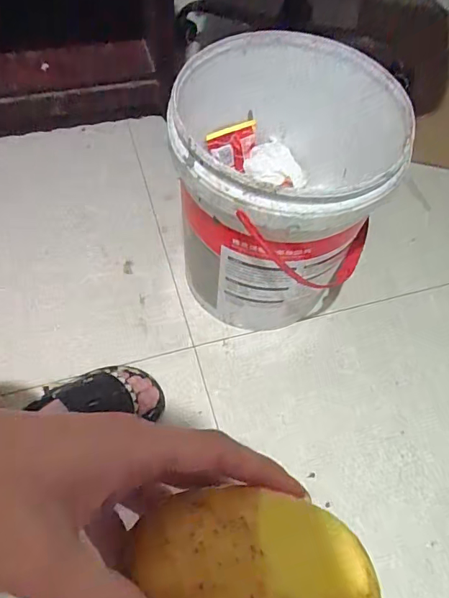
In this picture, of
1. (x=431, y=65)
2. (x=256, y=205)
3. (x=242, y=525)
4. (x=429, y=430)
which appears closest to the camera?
(x=242, y=525)

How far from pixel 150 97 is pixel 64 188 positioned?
0.917 ft

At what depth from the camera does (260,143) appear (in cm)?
77.5

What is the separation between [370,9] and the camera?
136.2 cm

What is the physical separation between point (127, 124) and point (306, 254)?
63.9 centimetres

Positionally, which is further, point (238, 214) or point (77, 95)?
point (77, 95)

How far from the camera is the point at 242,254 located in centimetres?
62.7

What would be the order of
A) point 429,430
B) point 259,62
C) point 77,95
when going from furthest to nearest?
point 77,95, point 429,430, point 259,62

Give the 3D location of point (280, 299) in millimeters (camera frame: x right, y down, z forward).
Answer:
(88, 1, 717)

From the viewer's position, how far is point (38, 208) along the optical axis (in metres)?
1.043

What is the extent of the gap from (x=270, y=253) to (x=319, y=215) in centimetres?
10.3

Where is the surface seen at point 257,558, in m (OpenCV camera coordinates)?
(0.012, 0.096, 0.169)

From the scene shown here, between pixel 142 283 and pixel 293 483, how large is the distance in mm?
699

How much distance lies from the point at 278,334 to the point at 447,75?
953 millimetres

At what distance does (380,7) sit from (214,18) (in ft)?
1.908

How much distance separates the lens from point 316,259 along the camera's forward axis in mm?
636

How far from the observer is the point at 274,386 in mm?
810

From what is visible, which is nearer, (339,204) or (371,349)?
(339,204)

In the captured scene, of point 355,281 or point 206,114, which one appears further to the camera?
point 355,281

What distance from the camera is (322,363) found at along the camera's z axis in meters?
0.807

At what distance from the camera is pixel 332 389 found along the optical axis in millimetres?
798

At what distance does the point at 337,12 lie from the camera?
1275 mm

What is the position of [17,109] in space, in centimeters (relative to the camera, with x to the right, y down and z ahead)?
(-44.2, -40.5, 98.1)
